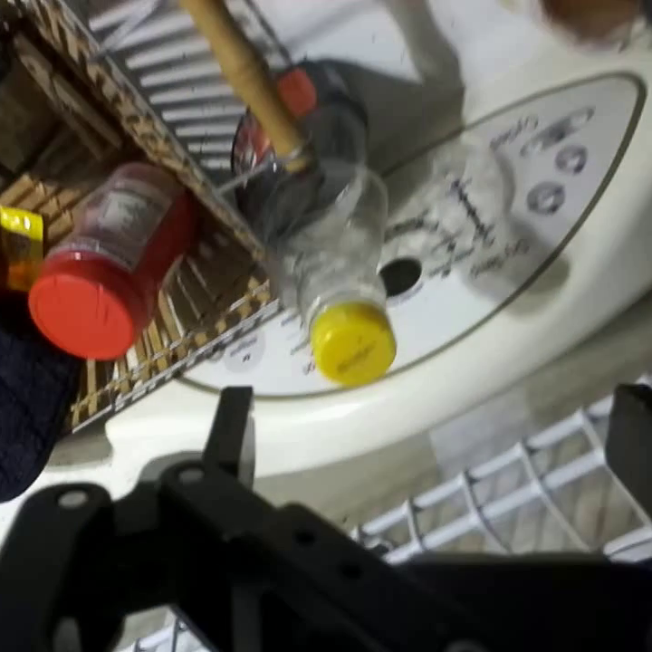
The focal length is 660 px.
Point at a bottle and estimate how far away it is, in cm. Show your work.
Location: (107, 268)
Opposite edges: (72, 231), (158, 291)
Apparent size = √((158 − 72)² + (291 − 231)²) = 105 px
Physical size ≈ 6.0 cm
Depth = focal length × physical size / apparent size = 660 × 6.0 / 105 = 37.7 cm
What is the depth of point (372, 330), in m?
0.268
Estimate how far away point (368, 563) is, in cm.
8.7
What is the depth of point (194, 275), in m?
0.488
